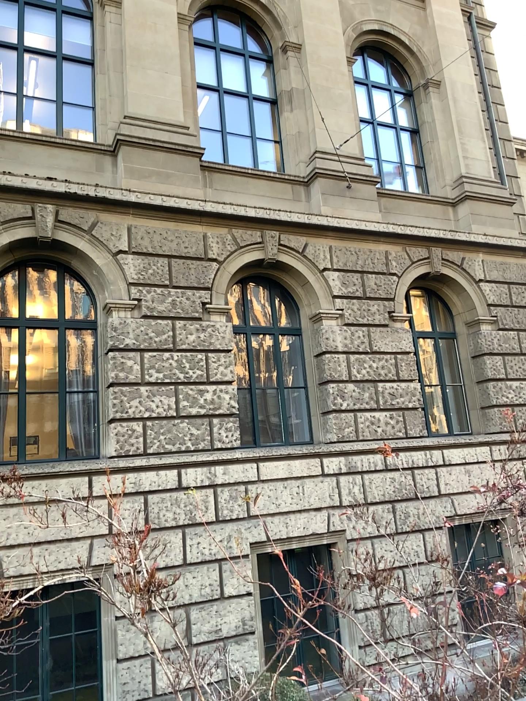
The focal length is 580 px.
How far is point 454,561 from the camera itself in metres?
2.61

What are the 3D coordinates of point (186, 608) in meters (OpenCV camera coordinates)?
(-0.26, 0.90, 1.98)

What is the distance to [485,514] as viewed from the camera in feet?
9.41

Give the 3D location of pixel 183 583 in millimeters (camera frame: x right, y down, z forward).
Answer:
(-268, 825, 1992)

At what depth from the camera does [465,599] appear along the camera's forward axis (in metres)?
2.40

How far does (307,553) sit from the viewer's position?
295cm

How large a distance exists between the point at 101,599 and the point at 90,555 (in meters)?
0.14

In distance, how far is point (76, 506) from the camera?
194cm

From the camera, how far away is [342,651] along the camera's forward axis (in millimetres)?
1876

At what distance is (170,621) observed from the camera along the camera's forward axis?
76.5 inches

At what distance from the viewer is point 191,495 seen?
2084 millimetres

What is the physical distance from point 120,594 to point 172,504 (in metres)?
0.42

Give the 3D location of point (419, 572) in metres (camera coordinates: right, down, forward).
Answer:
(0.69, 1.01, 2.55)

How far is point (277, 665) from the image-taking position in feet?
6.42
